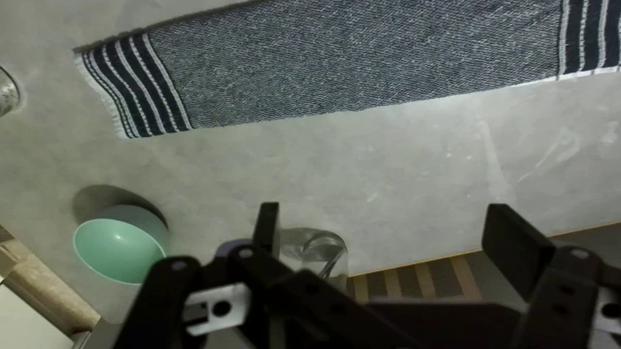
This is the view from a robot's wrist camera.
Which lies at a shorter distance from the camera: the silvery jar at 4,89 or the teal bowl at 120,249?
Answer: That's the silvery jar.
Which lies at a shorter distance from the camera: the grey towel at 365,59 or the spot at 1,316?
Answer: That's the grey towel at 365,59.
Which lies at a shorter distance from the camera: the spot at 385,101 or the spot at 191,193?
Answer: That's the spot at 385,101.
Which lies at a shorter distance from the camera: the spot at 356,65 or the spot at 5,133?
Answer: That's the spot at 356,65.
Straight-line distance, the spot at 319,229 to the grey towel at 365,59?
Answer: It comes to 0.308m.
please estimate depth for the spot at 341,259
Answer: 0.660m, roughly.
I want to know how far the spot at 319,229 is from the camera.
Answer: The depth is 0.649m.
